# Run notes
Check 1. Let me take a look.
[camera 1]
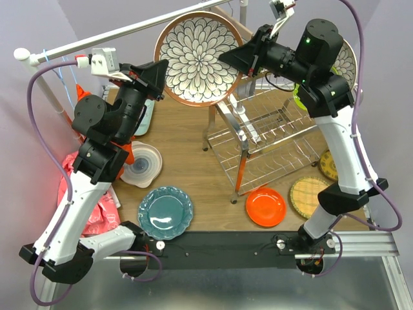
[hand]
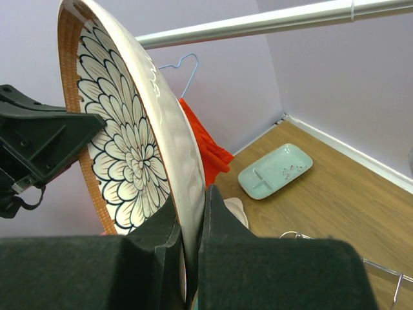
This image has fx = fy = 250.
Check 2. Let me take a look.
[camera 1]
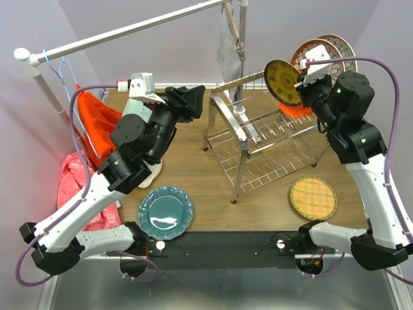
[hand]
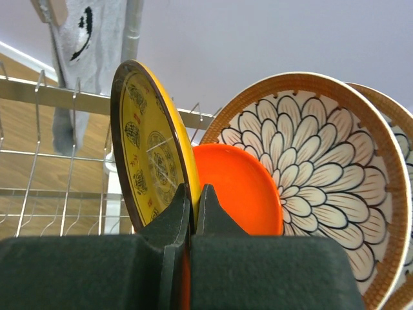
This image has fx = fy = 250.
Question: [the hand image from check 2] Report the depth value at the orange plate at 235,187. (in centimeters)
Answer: 23.8 centimeters

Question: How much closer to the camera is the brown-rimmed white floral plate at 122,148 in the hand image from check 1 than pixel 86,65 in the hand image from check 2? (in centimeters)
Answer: 10.8 centimeters

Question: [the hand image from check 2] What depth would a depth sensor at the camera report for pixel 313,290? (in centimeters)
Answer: 3.0 centimeters

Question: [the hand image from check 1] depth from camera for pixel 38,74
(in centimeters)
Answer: 55.8 centimeters

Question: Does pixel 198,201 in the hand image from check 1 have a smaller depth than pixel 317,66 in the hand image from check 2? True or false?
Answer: true

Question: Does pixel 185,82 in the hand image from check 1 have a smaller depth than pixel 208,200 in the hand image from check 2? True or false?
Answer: false

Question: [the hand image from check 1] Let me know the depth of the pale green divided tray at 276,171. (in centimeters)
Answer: 79.8 centimeters

